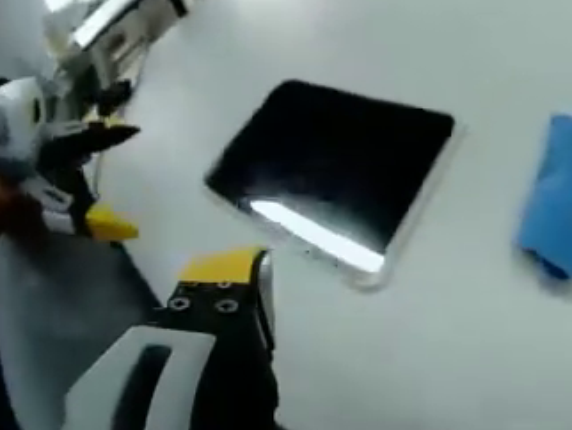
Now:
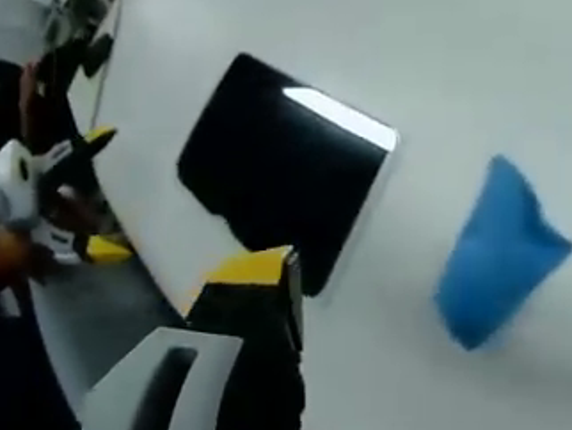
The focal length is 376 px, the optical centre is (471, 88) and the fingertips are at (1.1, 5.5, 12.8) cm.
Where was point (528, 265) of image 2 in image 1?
out of view
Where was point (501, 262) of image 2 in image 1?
out of view
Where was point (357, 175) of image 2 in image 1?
[421, 152]
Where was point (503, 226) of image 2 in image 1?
out of view
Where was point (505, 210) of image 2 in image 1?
out of view
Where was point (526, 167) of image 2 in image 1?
out of view
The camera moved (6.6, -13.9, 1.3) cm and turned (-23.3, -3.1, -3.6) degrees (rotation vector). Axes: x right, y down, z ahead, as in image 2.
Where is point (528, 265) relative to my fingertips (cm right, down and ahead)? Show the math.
Match in image 1: out of view, so can't triangulate
Depth ≈ 23.0 cm
Right of the camera ≈ 3.8 cm
Down from the camera ≈ 11.9 cm
Offset = (right, down, depth) − fingertips = (3.8, 11.9, 23.0) − (1.1, 5.5, 12.8) = (2.7, 6.4, 10.2) cm
Between the fingers? no
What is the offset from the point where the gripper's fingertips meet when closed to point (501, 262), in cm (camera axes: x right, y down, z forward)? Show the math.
Match in image 1: out of view, so can't triangulate
Depth ≈ 22.5 cm
Right of the camera ≈ 2.0 cm
Down from the camera ≈ 11.2 cm
Offset = (right, down, depth) − fingertips = (2.0, 11.2, 22.5) − (1.1, 5.5, 12.8) = (0.9, 5.7, 9.7) cm
Between the fingers? no
